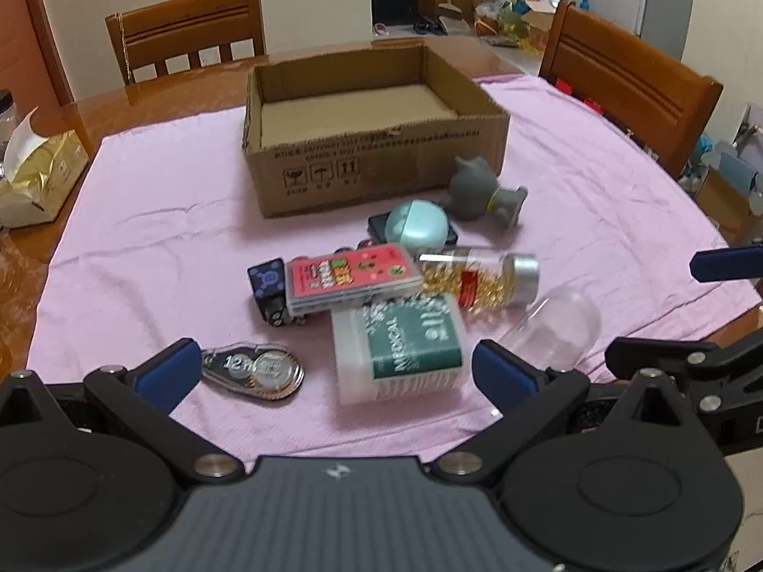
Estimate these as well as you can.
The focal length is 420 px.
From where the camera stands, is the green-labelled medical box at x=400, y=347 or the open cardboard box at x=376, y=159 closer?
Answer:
the green-labelled medical box
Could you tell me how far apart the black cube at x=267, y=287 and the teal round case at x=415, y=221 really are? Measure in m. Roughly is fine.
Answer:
The distance is about 0.13 metres.
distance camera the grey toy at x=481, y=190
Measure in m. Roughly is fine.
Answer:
Close to 0.35 metres.
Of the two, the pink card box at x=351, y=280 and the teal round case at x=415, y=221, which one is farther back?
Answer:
The teal round case.
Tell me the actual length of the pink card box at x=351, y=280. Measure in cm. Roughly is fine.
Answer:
9 centimetres or so.
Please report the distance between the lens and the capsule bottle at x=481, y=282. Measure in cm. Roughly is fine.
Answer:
28 centimetres, roughly.
